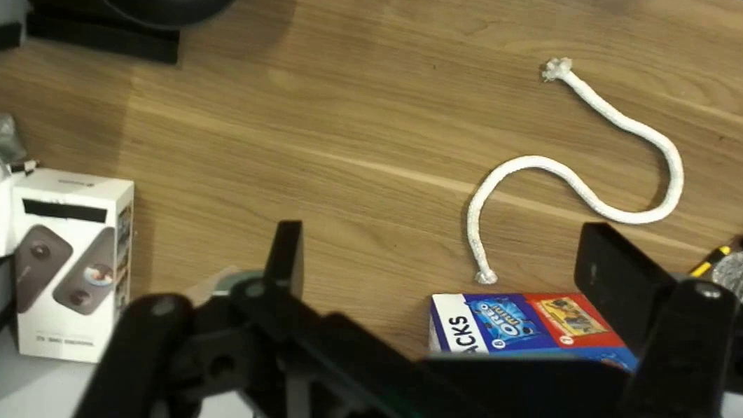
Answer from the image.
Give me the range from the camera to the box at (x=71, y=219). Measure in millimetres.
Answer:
569 mm
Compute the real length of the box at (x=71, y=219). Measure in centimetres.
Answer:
23.4 cm
